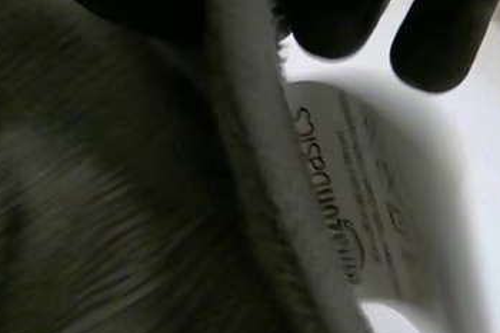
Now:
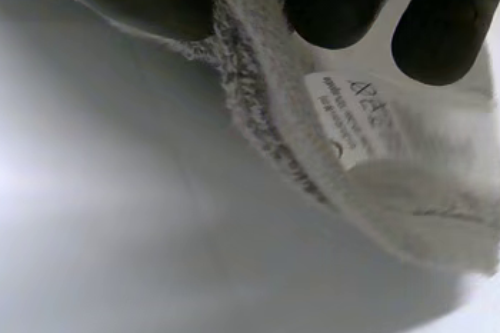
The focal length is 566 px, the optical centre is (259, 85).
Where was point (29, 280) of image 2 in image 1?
out of view
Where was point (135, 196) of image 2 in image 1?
out of view
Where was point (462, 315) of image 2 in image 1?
out of view
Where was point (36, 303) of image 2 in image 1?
out of view
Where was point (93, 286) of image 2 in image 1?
out of view
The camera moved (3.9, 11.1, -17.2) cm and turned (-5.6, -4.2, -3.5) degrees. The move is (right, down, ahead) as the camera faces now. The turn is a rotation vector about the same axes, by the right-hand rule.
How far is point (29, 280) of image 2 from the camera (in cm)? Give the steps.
Same point in image 1: out of view, so can't triangulate
Estimated depth ≈ 18.5 cm
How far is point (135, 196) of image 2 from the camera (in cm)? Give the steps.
Same point in image 1: out of view, so can't triangulate
Estimated depth ≈ 22.1 cm
